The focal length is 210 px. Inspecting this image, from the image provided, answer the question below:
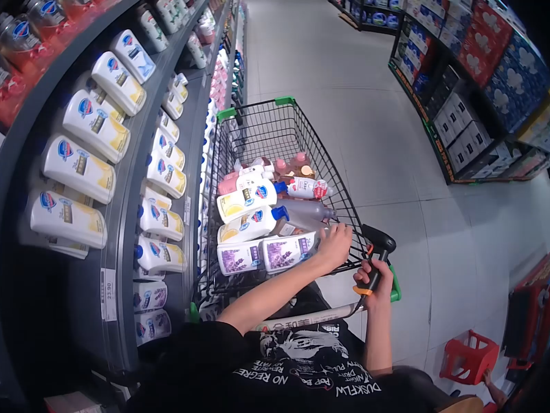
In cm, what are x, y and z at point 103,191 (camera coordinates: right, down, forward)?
(-34.1, -3.2, 31.9)

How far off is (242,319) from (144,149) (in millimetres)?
438

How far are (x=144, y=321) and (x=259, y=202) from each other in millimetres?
518

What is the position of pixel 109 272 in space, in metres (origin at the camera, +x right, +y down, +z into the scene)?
(-0.313, 0.127, 0.297)

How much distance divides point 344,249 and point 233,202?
15.68 inches

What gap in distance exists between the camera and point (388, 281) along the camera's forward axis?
1.239ft

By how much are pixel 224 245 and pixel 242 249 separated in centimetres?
5.8

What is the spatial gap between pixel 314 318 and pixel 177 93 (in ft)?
3.275

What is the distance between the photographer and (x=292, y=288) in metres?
0.407

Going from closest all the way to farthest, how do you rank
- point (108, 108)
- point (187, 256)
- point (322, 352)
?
point (322, 352), point (108, 108), point (187, 256)

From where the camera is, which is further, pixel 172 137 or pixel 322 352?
pixel 172 137

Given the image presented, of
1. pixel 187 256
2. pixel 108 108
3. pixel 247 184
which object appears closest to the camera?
pixel 108 108

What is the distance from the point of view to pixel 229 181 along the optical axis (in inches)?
30.56

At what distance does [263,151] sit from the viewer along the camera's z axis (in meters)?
1.084

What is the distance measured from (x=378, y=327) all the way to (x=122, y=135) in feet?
2.350

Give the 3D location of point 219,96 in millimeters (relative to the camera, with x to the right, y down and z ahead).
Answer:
(-337, -693, 1164)

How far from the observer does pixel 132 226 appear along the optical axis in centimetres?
37.3

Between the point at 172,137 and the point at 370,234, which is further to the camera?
the point at 172,137

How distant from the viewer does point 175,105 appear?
0.776 m

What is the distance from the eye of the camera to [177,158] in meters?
0.706

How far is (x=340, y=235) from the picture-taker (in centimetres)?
48.5

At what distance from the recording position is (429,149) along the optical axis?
4.805 feet

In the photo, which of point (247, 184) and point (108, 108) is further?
point (247, 184)
